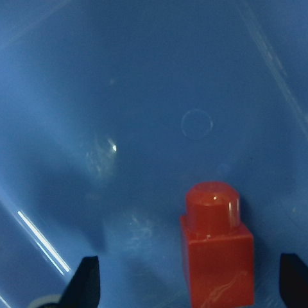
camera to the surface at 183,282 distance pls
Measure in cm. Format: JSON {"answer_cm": 17.3}
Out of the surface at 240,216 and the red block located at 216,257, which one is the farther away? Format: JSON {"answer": "surface at 240,216"}
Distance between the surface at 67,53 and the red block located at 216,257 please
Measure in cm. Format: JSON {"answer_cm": 12.0}
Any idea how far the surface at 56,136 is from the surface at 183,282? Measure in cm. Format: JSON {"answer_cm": 10.9}
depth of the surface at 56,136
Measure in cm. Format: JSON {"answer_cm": 15.2}
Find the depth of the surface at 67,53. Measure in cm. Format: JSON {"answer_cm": 14.5}
